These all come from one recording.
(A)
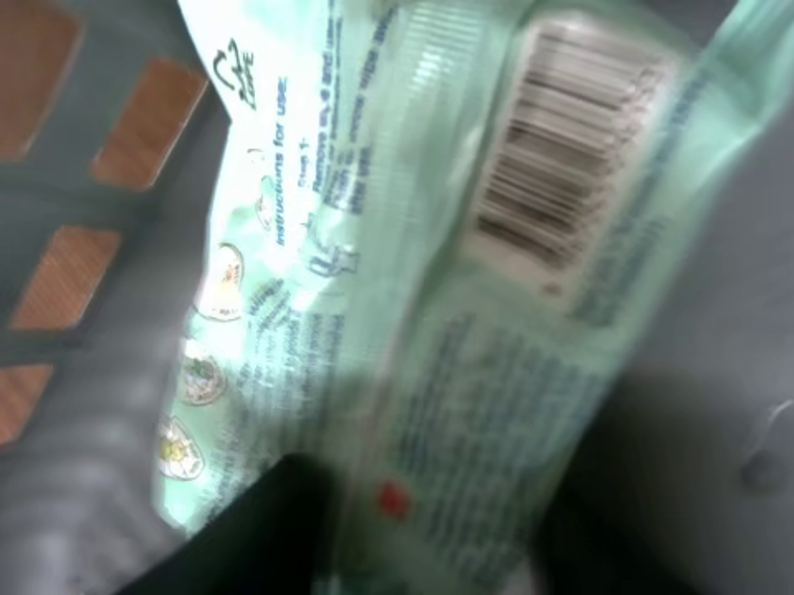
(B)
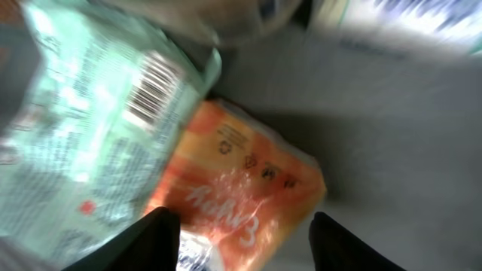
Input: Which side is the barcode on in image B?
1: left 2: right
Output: 1
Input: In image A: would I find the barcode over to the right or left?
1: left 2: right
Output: 2
